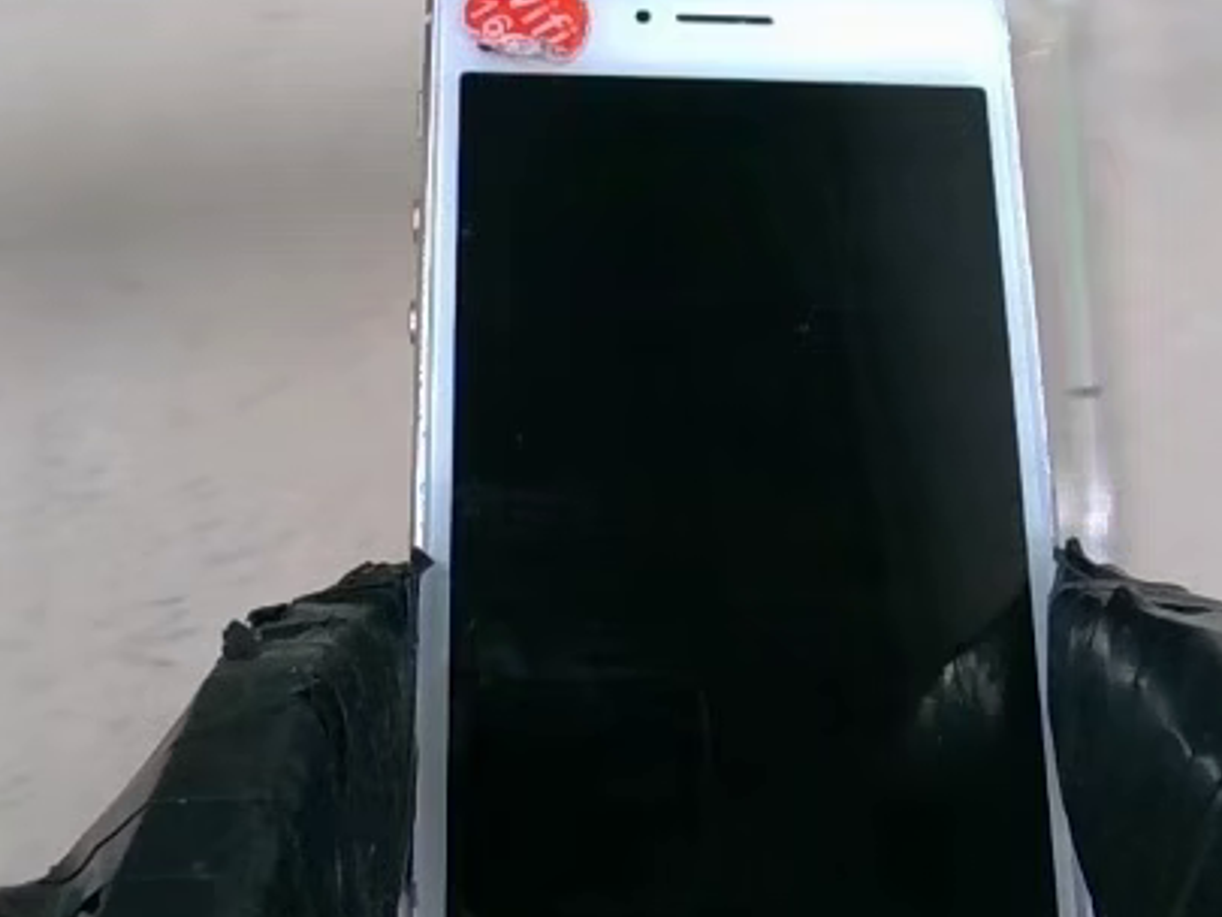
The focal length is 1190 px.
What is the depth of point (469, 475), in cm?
10.3
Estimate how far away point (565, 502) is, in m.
0.102
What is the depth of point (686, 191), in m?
0.111
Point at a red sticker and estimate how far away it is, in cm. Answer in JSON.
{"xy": [520, 10], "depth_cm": 11.4}
